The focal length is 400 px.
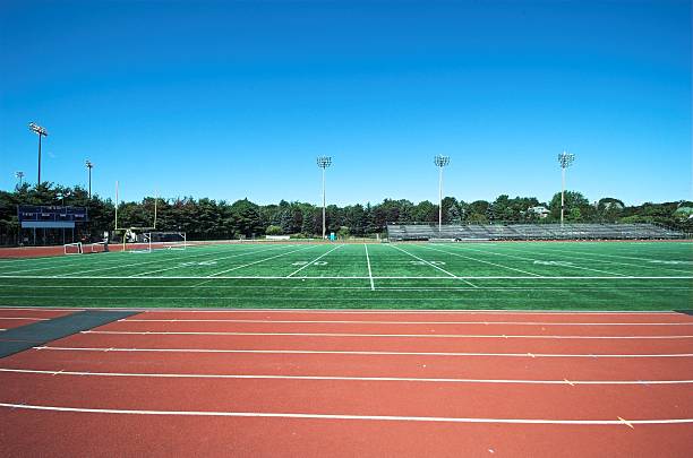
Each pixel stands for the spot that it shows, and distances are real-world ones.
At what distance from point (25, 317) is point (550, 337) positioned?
12.6 m

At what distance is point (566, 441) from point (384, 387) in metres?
2.31

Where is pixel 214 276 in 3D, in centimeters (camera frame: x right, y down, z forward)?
(-586, 211, 1792)

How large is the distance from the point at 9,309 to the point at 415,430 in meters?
12.4

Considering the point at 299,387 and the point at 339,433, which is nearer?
the point at 339,433

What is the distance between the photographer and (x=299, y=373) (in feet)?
20.6

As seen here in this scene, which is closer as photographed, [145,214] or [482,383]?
[482,383]

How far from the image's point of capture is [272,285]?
15.5 metres

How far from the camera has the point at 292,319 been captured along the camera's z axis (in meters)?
10.1

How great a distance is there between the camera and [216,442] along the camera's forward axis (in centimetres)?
428

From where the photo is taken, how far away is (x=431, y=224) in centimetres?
7750

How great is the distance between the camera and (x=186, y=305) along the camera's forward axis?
11.9 meters

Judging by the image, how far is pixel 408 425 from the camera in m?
4.64

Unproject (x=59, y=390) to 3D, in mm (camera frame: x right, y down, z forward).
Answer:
(-4012, 2263, 5641)

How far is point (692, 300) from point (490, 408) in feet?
36.6

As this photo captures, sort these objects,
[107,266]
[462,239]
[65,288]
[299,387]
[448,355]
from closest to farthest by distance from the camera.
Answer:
[299,387]
[448,355]
[65,288]
[107,266]
[462,239]

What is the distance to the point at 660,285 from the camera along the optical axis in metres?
14.7

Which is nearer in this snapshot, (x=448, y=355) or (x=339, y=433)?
(x=339, y=433)

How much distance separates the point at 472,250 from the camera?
3694cm

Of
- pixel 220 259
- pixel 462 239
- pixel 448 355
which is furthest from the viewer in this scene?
pixel 462 239

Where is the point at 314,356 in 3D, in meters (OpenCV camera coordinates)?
(-0.57, 2.26, 7.12)

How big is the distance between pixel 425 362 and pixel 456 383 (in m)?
0.93

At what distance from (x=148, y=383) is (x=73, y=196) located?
6302 cm
